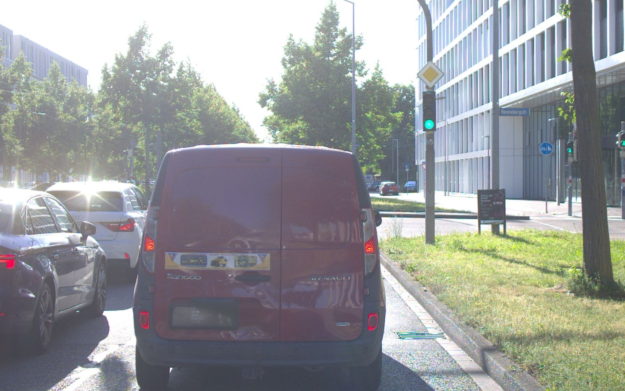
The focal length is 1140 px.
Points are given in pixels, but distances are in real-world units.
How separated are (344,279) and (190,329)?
1.07 metres

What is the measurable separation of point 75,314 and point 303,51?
5782 centimetres

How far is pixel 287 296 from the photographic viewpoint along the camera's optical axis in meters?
7.59

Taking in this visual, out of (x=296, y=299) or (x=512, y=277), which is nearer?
(x=296, y=299)

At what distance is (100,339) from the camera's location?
10.8 m

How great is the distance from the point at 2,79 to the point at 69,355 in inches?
2730

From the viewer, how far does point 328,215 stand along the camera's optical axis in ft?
24.9

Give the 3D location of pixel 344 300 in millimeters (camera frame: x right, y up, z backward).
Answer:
(214, -689, -7591)

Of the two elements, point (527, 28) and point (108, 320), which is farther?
point (527, 28)

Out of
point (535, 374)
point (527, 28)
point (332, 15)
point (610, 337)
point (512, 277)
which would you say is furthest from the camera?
point (527, 28)

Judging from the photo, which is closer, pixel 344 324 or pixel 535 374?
pixel 344 324

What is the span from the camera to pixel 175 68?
67.7 metres

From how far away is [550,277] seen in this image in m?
16.3

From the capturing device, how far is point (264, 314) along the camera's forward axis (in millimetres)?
7595

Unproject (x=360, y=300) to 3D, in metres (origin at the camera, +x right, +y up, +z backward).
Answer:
(0.32, -0.69, -7.60)

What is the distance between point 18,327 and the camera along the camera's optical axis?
902cm

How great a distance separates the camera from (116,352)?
1003 centimetres

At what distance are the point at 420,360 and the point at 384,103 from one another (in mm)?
57063

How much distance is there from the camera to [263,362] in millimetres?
7499

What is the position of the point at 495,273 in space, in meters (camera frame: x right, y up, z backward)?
(2.67, -1.12, -16.65)

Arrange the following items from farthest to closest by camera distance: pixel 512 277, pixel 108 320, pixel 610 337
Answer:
1. pixel 512 277
2. pixel 108 320
3. pixel 610 337

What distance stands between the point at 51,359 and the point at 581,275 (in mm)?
9565

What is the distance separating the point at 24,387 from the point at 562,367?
3976 millimetres
